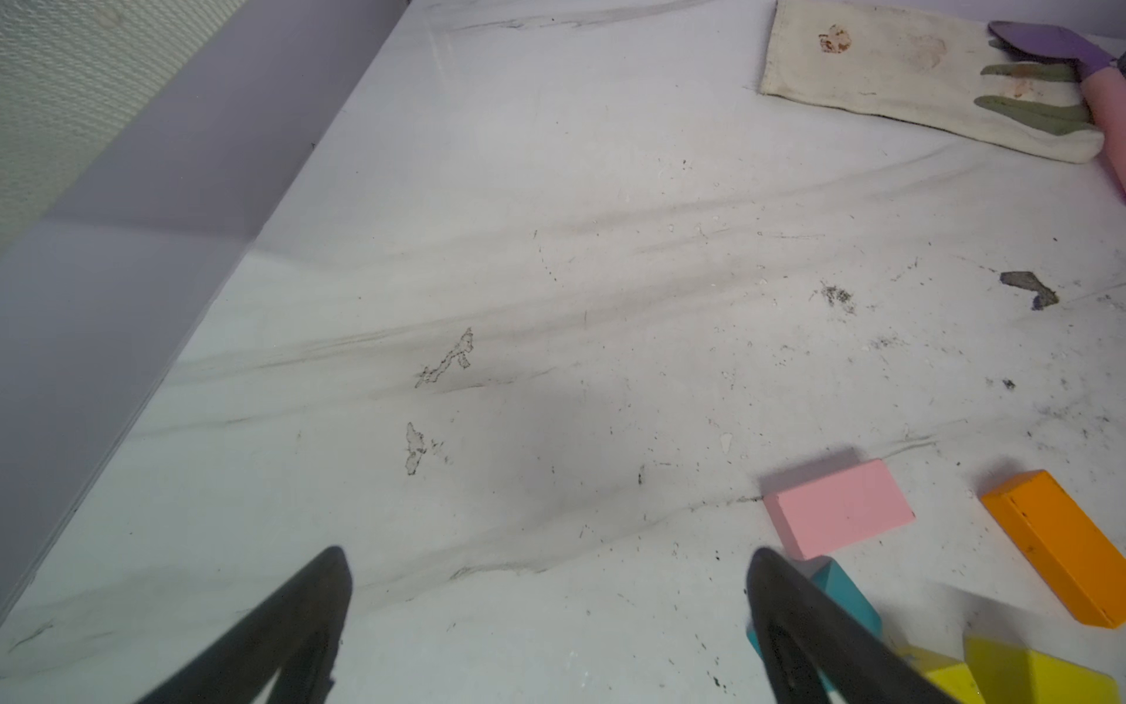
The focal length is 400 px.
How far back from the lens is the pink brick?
About 19.4 cm

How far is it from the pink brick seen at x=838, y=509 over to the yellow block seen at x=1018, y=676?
About 7.6 cm

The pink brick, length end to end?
About 6.3 cm

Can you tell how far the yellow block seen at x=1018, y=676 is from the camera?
About 15.9 cm

